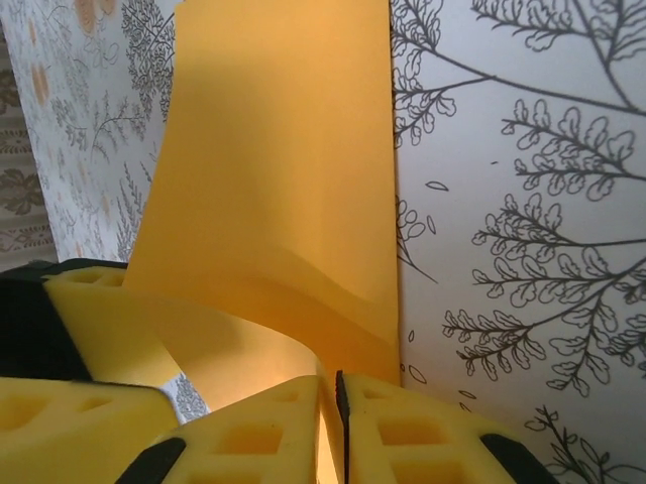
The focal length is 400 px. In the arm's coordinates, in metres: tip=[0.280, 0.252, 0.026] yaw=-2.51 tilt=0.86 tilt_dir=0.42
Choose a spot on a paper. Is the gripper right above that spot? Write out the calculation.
Paper: at (267, 229)
Spot straight below the gripper: (366, 371)
Offset right in the picture ~ -0.035 m
Offset up in the picture ~ 0.032 m
Picture right, in the arm's axes = (cos(yaw), sin(yaw)) = (cos(-2.51), sin(-2.51)) = (-0.807, -0.590)
Picture up, in the arm's axes = (-sin(yaw), cos(yaw)) = (0.590, -0.807)
Move = offset right * picture right + offset up * picture up = -0.035 * (-0.807, -0.590) + 0.032 * (0.590, -0.807) = (0.047, -0.005) m
Target = tip + move = (0.280, 0.252) + (0.047, -0.005) = (0.327, 0.247) m
Distance to move = sqrt(0.047**2 + (-0.005)**2) = 0.047 m
Lined up (within 0.02 m)? 0.047 >= 0.02, so no
